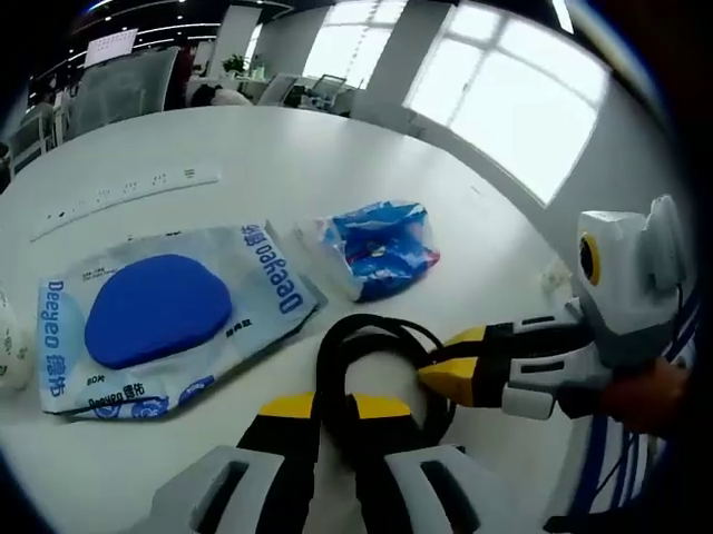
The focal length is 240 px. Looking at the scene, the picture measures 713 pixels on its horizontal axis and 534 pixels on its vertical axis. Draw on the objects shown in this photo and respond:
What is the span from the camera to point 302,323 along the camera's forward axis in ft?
0.514

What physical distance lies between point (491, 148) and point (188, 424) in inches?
93.56

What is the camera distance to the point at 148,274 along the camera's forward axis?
0.127m

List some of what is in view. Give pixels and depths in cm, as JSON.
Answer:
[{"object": "blue-disc packet", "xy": [162, 317], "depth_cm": 11.6}]

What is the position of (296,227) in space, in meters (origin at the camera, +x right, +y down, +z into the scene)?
(-0.049, -0.053, 0.222)

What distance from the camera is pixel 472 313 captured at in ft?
0.727

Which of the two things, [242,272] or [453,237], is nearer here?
[242,272]

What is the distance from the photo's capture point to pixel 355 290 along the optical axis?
188mm

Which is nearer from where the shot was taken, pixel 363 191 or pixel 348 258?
pixel 348 258

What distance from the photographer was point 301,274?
0.614ft

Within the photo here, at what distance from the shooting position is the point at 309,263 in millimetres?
199

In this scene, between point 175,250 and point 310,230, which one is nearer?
point 175,250

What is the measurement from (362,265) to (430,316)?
0.076 m

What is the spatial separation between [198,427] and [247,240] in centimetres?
14.0

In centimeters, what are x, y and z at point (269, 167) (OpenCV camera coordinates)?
(-10.8, -15.7, 28.5)

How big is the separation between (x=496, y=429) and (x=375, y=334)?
15.3 centimetres

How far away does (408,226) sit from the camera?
8.84 inches

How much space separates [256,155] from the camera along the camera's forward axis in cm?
30.2
